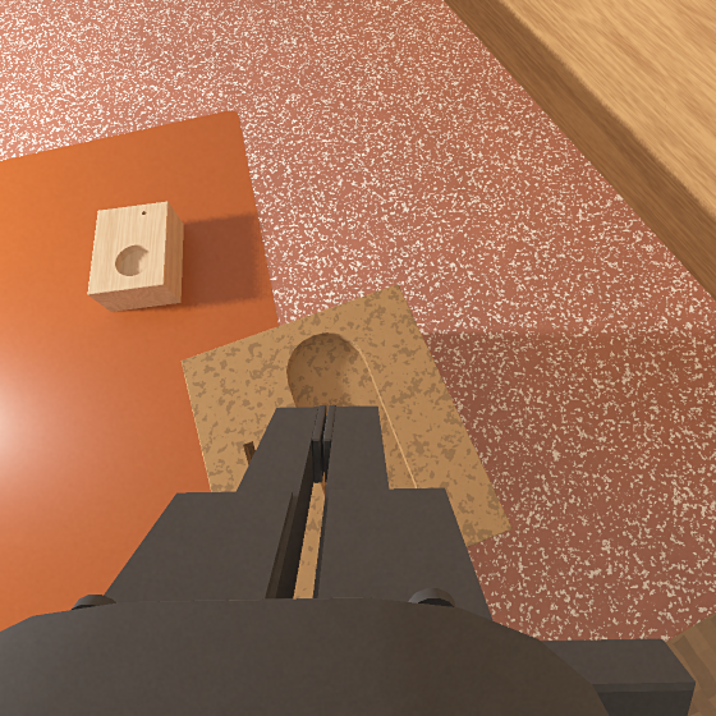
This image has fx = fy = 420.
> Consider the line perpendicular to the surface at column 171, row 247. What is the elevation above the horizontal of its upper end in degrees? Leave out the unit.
1
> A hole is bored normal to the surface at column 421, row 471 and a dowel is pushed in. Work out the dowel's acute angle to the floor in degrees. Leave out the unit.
90
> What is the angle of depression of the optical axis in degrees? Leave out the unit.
69
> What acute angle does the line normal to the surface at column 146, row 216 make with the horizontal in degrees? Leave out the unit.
89
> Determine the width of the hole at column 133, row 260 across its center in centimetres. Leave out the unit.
3.0
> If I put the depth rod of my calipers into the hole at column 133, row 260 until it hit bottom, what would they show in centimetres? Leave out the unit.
0.8
